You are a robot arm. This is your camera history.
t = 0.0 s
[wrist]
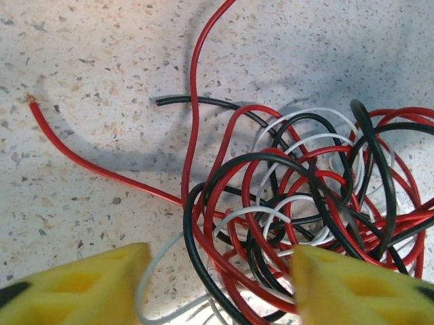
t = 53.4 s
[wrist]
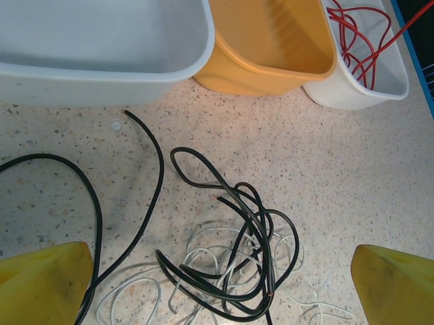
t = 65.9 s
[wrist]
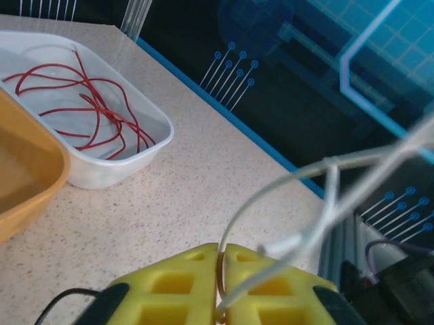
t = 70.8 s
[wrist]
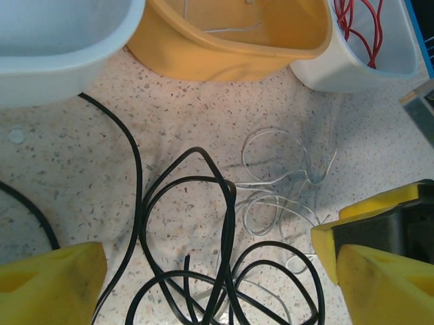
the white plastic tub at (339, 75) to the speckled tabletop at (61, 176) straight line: 238 millimetres.
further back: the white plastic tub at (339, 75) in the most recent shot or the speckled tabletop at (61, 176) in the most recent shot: The white plastic tub.
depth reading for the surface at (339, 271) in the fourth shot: 90 millimetres.
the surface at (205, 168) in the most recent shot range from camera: 194 millimetres.
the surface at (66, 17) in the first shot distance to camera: 121 millimetres.
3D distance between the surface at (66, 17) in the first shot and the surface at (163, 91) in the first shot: 55 millimetres.
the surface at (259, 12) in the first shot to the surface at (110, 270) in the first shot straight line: 161 millimetres.
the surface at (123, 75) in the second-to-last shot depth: 534 millimetres.
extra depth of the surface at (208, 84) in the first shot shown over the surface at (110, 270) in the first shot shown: 72 millimetres.
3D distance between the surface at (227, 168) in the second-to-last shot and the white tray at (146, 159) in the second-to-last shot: 197 millimetres.
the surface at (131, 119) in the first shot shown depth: 125 millimetres.
